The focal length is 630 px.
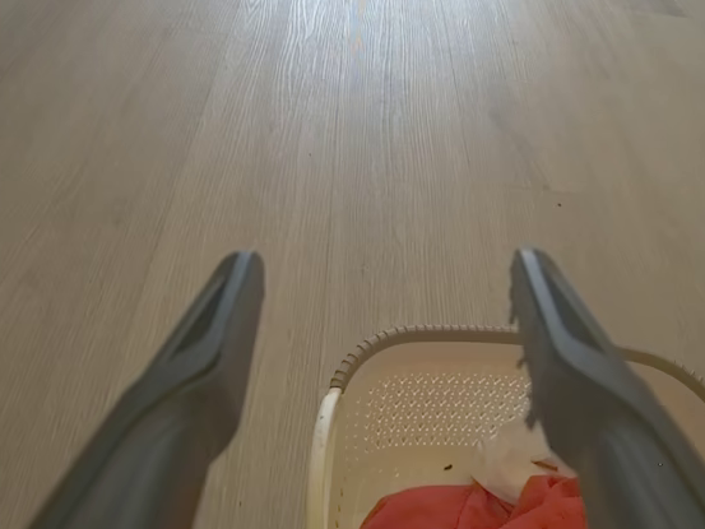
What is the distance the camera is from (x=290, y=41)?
40.05 inches

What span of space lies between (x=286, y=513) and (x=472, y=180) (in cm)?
47.8

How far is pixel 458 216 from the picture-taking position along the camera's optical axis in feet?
2.564

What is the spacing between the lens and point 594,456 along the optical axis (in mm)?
76

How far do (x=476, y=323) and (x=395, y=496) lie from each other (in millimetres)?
222

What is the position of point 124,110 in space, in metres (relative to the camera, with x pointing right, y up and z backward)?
(-0.312, 0.212, -0.862)

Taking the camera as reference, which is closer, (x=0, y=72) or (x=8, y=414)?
(x=8, y=414)

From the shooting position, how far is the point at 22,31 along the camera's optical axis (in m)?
0.964

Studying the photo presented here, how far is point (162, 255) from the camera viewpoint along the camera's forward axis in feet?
2.317

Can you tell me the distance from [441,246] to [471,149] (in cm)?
19.8

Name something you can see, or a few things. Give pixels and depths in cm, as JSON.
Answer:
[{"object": "basket", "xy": [325, 467], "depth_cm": 39.5}]

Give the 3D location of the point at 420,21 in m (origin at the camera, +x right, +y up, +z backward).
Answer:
(0.122, 0.449, -1.108)

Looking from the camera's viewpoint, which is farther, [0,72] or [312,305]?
[0,72]

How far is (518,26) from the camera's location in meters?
1.131

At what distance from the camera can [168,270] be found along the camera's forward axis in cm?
69.5

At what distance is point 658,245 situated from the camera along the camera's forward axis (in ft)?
2.549

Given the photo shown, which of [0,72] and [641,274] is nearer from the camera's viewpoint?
[641,274]

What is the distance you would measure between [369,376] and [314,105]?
1.793 ft
